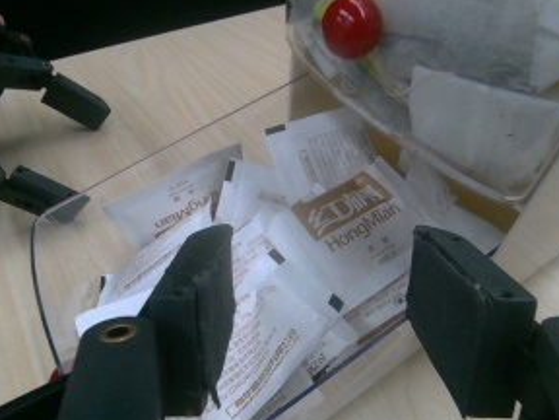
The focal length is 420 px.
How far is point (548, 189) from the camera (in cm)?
11.9
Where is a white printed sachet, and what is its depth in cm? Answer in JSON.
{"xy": [148, 212], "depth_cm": 19.6}
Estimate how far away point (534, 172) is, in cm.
11.4
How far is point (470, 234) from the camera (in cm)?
16.8
